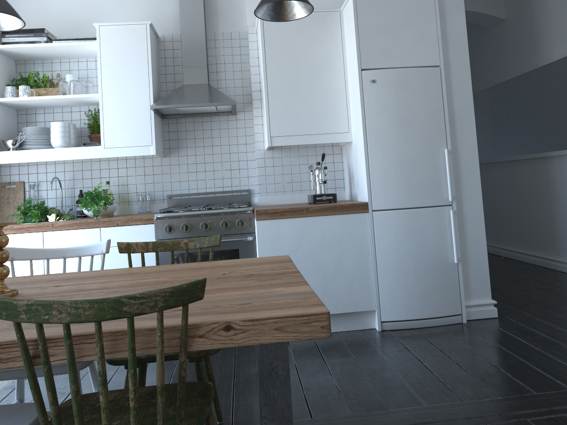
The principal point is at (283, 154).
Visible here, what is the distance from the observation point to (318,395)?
2.37 metres

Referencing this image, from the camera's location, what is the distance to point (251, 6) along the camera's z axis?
162 inches

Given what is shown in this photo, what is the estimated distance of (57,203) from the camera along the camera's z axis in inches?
157

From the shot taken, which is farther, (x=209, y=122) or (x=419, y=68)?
(x=209, y=122)

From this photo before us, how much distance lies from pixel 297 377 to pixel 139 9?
3.17m

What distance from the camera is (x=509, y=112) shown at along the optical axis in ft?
18.3

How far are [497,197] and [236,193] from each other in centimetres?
356

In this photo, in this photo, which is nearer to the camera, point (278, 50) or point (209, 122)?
point (278, 50)

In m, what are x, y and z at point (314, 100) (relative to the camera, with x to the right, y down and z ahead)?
(0.23, -0.41, 3.72)

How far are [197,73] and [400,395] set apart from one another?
9.04 feet

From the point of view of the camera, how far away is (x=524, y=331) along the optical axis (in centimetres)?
311

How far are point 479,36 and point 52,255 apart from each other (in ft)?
18.6

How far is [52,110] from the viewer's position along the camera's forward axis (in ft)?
13.3

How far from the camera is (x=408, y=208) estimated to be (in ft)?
11.2

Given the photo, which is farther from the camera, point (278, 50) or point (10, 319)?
point (278, 50)

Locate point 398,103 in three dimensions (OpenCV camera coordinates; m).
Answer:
(0.81, -0.36, 3.42)

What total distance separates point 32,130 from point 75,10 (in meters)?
1.11

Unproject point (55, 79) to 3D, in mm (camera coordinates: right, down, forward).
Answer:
(-1906, -621, 4068)

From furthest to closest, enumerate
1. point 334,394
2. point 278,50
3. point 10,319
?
point 278,50
point 334,394
point 10,319

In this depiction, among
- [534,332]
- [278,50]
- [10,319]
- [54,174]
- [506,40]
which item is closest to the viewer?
[10,319]

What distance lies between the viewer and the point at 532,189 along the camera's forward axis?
17.2 ft

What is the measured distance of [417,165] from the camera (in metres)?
3.40

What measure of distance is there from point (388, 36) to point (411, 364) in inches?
84.7
